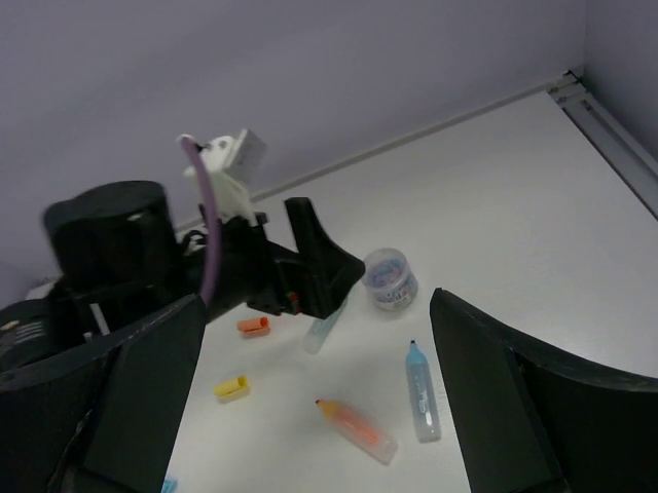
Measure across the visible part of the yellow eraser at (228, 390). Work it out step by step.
Physical size ≈ 4.4 cm
Edge pixels: (215, 395), (248, 384)
Apparent size = sqrt((248 - 215)^2 + (395 - 384)^2) = 35 px
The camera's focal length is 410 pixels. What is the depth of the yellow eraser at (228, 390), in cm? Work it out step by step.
Distance = focal length * physical size / apparent size = 410 * 4.4 / 35 = 51.5 cm
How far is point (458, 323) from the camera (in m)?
0.12
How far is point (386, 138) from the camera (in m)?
0.72
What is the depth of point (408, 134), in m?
0.71
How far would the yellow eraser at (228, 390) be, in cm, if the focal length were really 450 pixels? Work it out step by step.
Distance = focal length * physical size / apparent size = 450 * 4.4 / 35 = 56.6 cm
